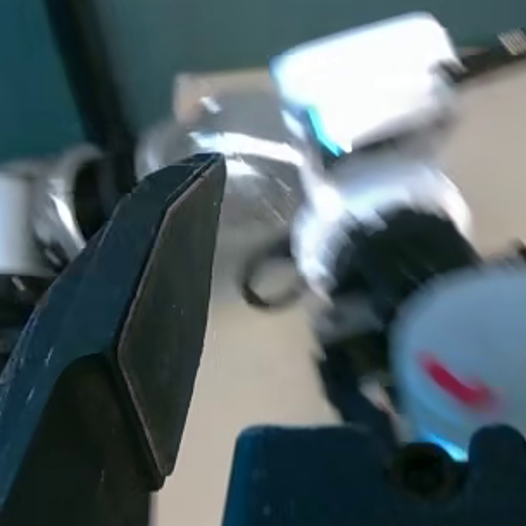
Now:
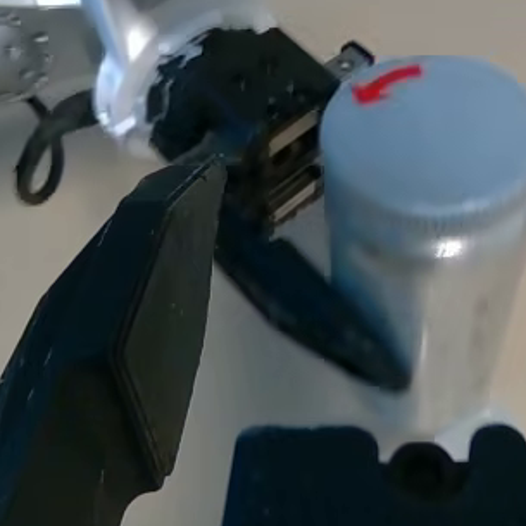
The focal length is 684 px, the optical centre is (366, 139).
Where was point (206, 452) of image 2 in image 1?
out of view
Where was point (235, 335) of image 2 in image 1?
hidden
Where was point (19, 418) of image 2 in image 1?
on the gripper
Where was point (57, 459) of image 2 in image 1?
on the gripper
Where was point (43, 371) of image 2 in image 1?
on the gripper
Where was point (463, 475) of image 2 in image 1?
on the gripper
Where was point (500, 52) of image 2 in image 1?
out of view
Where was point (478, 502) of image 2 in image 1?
on the gripper
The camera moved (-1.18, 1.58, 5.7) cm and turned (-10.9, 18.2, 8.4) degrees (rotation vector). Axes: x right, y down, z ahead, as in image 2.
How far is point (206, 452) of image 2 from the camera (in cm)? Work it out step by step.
Same point in image 1: out of view, so can't triangulate
Estimated depth: about 30.1 cm
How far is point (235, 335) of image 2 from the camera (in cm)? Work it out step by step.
Same point in image 1: hidden, so can't triangulate
Estimated depth: about 34.5 cm
